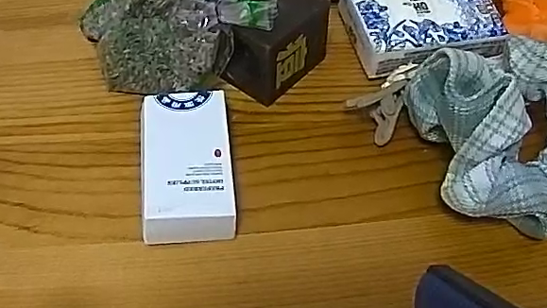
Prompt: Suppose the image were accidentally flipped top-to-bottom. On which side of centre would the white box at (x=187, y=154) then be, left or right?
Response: Left.

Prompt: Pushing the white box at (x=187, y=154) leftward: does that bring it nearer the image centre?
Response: No.

